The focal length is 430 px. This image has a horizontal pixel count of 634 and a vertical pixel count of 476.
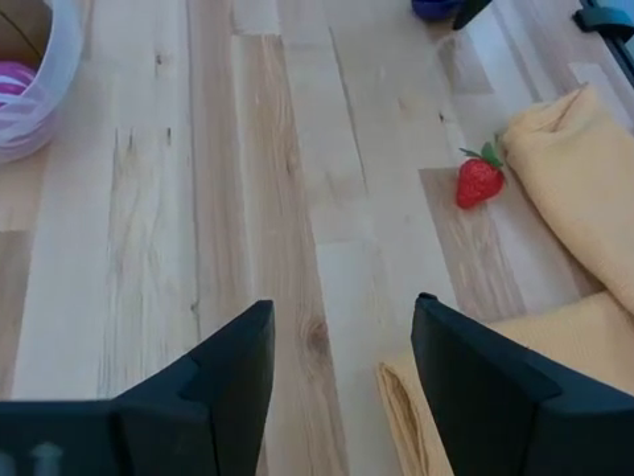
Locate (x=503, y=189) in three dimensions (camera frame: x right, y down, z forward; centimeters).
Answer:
(14.1, -3.6, 32.7)

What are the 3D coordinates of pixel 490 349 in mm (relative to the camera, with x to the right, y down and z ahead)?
(30, 20, 75)

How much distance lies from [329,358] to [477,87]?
0.269 metres

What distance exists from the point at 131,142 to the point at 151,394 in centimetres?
28.0

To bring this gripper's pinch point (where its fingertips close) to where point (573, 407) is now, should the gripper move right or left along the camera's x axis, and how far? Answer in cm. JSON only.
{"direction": "right", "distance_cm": 2.7}

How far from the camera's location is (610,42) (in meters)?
0.431

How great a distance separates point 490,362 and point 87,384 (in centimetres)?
22.7

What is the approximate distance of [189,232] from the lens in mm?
276

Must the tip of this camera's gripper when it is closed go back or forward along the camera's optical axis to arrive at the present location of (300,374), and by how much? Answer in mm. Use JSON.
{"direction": "forward", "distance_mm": 136}

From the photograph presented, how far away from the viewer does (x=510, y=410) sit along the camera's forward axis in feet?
0.210

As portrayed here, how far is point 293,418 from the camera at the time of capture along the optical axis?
235 mm

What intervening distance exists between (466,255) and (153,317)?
208mm

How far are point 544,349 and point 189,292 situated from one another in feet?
0.714

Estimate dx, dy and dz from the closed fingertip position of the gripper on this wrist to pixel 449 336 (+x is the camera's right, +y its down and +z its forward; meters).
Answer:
(0.020, -0.001, -0.026)

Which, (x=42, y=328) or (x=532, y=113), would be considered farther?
(x=532, y=113)

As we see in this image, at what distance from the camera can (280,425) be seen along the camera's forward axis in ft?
0.763

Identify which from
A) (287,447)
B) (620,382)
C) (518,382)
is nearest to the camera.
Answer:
(518,382)

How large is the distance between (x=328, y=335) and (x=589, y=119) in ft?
0.877

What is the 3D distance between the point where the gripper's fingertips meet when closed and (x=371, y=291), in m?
0.169

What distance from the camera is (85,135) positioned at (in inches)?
11.72

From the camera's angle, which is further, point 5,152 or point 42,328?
point 5,152

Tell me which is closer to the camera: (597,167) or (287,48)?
(597,167)

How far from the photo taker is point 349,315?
266 mm

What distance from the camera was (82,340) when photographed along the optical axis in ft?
0.776

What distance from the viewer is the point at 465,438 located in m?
0.079

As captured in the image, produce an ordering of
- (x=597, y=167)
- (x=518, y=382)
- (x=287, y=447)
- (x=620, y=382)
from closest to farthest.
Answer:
1. (x=518, y=382)
2. (x=287, y=447)
3. (x=620, y=382)
4. (x=597, y=167)

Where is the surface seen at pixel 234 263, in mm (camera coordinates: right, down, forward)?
(-53, 16, 271)
